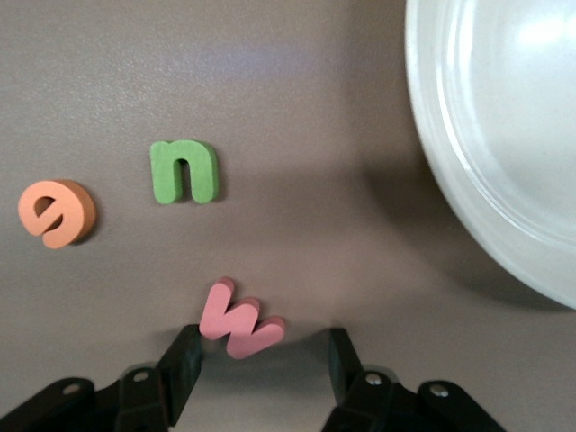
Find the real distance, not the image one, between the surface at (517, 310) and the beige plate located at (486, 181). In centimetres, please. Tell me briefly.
Straight line: 6.1 cm.
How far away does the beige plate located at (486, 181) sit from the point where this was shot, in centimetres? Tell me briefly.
The camera is 12.8 cm from the beige plate located at (486, 181).
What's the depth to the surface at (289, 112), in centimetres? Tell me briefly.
I'd estimate 13.2 cm.
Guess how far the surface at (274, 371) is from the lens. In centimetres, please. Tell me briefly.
About 15.4 cm from the camera.
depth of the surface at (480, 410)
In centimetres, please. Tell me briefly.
It's 9.6 cm away.
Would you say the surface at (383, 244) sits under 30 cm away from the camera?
Yes
